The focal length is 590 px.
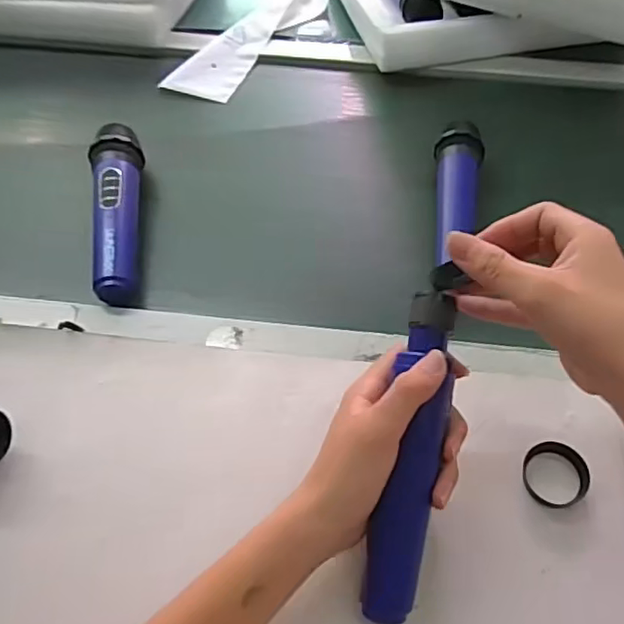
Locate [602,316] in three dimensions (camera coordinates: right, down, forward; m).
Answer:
(0.142, 0.003, 0.268)

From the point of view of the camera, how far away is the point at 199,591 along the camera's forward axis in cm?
30.4

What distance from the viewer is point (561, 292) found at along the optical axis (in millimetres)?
280

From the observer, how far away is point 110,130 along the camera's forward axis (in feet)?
1.958

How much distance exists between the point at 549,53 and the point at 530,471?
56.4 cm

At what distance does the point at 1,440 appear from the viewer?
419 mm

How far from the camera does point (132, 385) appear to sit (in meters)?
0.451

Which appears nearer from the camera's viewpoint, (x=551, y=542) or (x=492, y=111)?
(x=551, y=542)

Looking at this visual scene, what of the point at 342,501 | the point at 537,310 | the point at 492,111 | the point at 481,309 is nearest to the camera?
the point at 537,310

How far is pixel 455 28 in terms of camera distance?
679 mm

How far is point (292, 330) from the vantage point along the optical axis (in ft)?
1.582

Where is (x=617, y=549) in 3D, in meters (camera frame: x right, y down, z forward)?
(0.193, 0.150, 0.345)

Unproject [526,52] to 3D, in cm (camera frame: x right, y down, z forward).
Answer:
(26.3, -31.4, 68.6)

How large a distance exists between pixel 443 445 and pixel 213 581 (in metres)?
0.145

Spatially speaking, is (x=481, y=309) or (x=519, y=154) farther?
(x=519, y=154)

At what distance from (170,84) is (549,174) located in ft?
1.581

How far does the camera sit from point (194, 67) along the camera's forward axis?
0.736 meters

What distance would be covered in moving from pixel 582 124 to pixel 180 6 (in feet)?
1.776

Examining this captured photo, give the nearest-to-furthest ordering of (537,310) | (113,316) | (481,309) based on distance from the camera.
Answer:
(537,310), (481,309), (113,316)

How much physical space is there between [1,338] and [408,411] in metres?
0.337

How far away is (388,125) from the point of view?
744mm

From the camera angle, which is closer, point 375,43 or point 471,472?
point 471,472

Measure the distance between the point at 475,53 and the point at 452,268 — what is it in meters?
0.484
